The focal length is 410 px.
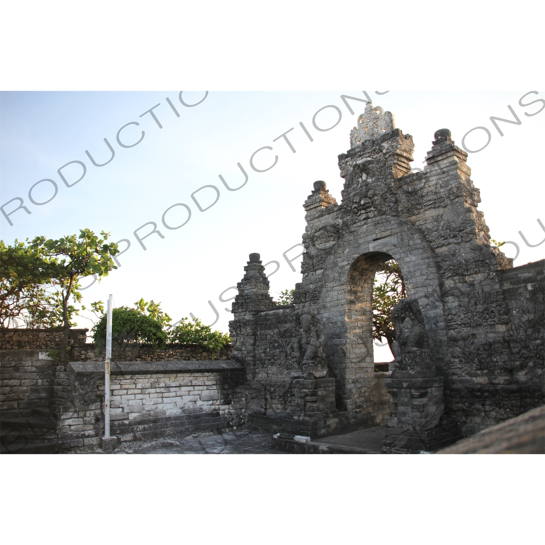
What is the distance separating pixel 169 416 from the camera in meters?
8.67

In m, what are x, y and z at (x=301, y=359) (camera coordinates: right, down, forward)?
(0.61, 1.84, 8.63)

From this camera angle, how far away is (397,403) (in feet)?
22.0

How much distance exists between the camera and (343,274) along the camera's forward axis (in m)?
9.11

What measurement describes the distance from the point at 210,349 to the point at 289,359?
15.3ft

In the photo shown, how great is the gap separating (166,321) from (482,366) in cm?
1008

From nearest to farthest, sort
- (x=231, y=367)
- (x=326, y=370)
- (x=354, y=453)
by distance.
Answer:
(x=354, y=453), (x=326, y=370), (x=231, y=367)

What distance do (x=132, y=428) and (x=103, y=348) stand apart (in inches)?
119

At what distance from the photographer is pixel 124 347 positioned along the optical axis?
35.5ft

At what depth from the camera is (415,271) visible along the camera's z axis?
7797 millimetres

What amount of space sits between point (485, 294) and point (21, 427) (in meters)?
8.29

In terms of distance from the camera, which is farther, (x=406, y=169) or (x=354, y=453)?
(x=406, y=169)

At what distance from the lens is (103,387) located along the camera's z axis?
772 centimetres

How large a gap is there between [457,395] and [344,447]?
212cm

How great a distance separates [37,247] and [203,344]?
19.4 ft

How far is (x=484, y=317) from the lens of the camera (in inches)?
270

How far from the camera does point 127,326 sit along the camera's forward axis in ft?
35.0

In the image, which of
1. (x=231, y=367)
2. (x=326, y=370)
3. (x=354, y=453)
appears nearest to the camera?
(x=354, y=453)

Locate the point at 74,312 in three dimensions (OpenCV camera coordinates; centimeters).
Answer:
(-535, 108, 1107)

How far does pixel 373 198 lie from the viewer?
8.67m

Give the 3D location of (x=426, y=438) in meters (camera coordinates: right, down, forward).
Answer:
(2.32, 2.50, 6.16)

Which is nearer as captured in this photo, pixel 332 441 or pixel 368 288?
pixel 332 441
